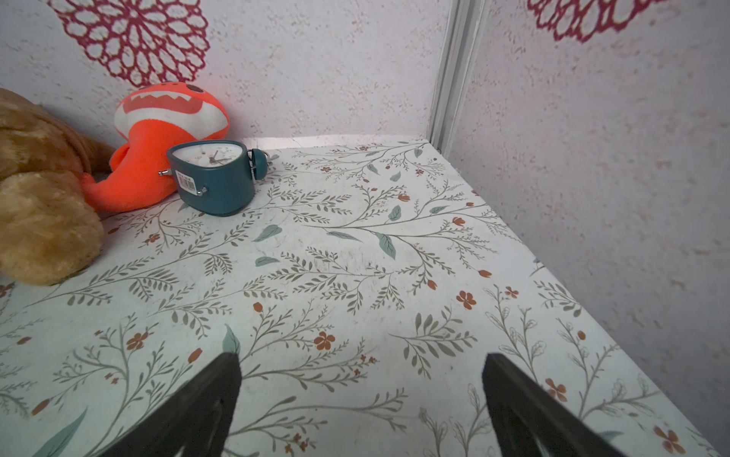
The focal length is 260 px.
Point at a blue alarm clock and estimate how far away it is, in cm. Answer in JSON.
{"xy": [214, 170], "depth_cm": 27.1}
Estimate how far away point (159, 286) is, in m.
0.229
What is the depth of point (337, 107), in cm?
46.5
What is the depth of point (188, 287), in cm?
22.9
